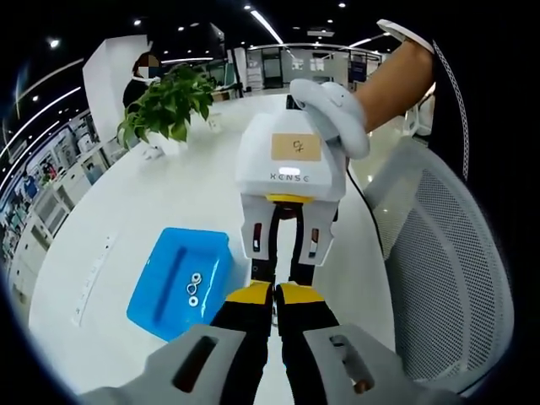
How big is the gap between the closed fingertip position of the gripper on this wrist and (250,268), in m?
0.150

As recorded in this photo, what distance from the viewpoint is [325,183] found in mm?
91

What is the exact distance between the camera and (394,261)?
0.261 meters

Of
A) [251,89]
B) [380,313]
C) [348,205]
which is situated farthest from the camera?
[251,89]

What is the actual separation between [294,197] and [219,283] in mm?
179

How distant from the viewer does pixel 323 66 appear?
172.82 inches

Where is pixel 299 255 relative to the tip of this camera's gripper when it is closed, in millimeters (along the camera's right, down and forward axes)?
(20, -12, 40)

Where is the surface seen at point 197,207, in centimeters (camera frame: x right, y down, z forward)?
(-16.5, 1.0, 36.5)

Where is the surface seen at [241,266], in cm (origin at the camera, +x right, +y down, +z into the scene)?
(-4.9, 9.6, 25.9)

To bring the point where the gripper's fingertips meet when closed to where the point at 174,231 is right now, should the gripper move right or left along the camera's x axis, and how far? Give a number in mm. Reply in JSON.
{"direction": "left", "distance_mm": 165}

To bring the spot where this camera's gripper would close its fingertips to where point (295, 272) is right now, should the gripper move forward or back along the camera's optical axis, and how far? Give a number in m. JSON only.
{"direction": "forward", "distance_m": 0.042}

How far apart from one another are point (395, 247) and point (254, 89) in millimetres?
6801

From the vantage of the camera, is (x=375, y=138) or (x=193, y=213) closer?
(x=193, y=213)

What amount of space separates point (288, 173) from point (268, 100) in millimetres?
1362

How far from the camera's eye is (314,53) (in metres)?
4.183

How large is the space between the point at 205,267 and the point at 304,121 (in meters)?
0.254

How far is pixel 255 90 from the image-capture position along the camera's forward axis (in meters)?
5.523

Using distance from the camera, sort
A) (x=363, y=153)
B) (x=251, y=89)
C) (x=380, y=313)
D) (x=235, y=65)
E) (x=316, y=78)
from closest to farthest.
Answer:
1. (x=363, y=153)
2. (x=380, y=313)
3. (x=235, y=65)
4. (x=316, y=78)
5. (x=251, y=89)

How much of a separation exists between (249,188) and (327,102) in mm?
67

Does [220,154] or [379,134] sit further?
[379,134]

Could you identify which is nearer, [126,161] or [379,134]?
[126,161]

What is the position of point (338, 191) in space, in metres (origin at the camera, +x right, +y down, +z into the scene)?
(0.041, -0.008, 0.106)

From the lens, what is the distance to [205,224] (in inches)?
12.91

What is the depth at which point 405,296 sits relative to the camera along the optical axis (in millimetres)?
195

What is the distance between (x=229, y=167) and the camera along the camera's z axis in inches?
18.87

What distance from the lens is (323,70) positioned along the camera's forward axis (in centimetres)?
449.6

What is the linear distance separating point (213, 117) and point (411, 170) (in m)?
0.728
